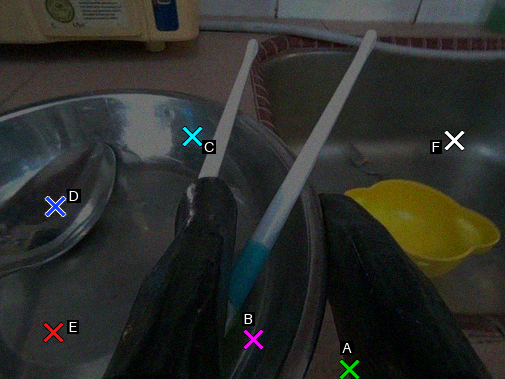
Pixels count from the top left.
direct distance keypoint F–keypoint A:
0.48 metres
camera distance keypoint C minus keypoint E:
0.04 metres
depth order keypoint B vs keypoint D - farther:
keypoint D
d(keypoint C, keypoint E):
0.10 metres
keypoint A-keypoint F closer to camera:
keypoint A
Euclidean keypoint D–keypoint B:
0.11 metres
